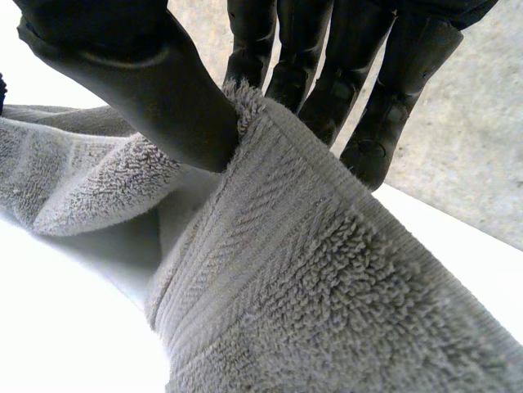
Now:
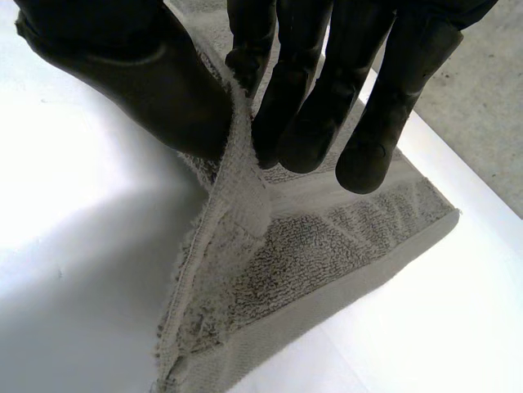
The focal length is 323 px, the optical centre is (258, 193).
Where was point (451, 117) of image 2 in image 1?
[420, 180]
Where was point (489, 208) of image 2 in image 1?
[491, 256]
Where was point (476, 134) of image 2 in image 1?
[449, 189]
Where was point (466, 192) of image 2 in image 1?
[461, 249]
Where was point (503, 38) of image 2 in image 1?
[431, 108]
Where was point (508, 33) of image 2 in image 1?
[434, 104]
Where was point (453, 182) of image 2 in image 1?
[445, 243]
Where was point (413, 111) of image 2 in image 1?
[385, 184]
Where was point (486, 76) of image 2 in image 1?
[433, 140]
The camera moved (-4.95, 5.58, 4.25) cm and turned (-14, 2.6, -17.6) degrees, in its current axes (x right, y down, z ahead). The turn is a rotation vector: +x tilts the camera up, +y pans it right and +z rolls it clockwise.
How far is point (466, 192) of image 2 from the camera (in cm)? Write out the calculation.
Same point in image 1: (461, 249)
Lens distortion: small
With the camera's turn undone = (461, 249) rotated by (14, -2.6, 17.6) degrees = (422, 223)
Parallax in x = 422 - 466 = -44 px
Pixels from centre = 422 - 258 = 164 px
Depth = (focal length · move right - pixels from centre · move ahead) / parallax = (323 · (-4.95) - 164 · 4.25) / (-44) = (-1598.85 - 697) / (-44) = -2295.85 / (-44) = 52.2 cm
